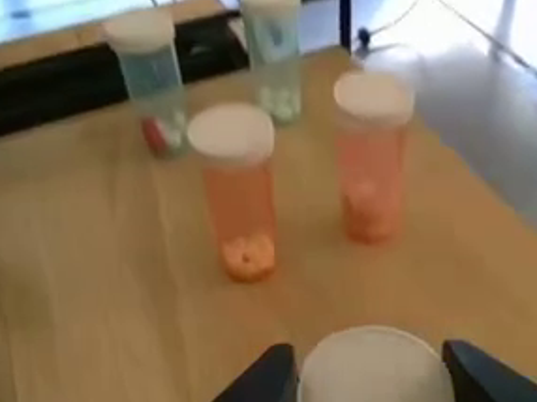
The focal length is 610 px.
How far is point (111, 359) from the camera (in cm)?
20.5
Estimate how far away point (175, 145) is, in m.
0.28
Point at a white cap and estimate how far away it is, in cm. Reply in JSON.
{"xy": [376, 391], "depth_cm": 9.2}
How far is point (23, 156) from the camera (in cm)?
28.3
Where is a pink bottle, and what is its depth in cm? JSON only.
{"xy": [372, 96], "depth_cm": 19.7}
